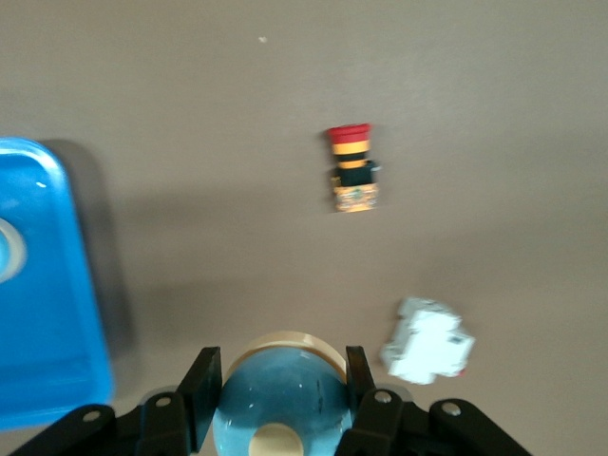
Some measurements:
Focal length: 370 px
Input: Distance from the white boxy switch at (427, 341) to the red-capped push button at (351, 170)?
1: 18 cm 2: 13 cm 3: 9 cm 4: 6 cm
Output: 1
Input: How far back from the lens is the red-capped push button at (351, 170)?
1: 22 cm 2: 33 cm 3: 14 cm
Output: 2
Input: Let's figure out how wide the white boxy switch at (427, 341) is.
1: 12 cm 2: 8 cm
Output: 2
